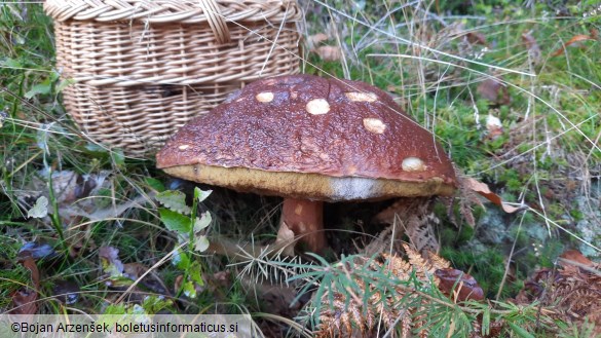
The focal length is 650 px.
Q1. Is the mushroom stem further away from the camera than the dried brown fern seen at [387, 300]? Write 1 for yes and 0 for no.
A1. 1

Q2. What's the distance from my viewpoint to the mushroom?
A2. approximately 0.506 metres

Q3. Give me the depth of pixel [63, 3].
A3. approximately 0.644 metres

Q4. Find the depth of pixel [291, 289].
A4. approximately 0.594 metres

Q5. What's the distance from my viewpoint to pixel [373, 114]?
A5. approximately 0.545 metres

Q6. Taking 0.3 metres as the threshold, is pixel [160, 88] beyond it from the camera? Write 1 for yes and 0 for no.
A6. 1

